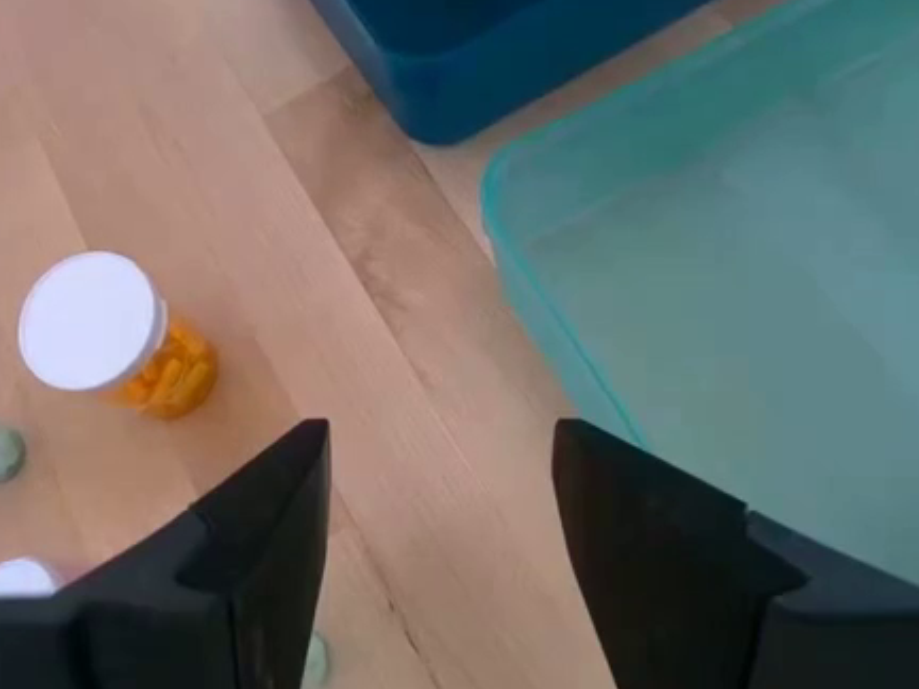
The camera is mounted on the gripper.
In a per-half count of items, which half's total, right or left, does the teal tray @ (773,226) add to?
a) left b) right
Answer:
b) right
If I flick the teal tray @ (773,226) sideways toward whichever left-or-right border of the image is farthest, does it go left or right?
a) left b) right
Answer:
a) left
